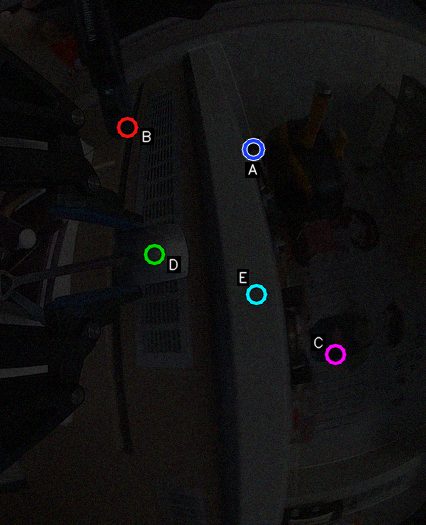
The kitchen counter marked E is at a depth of 8.8 inches.
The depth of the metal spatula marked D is 4.7 inches.
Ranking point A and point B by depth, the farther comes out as point A.
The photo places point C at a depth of 26.0 inches.
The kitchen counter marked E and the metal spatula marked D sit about 5.3 inches from each other.
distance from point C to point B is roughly 33.2 inches
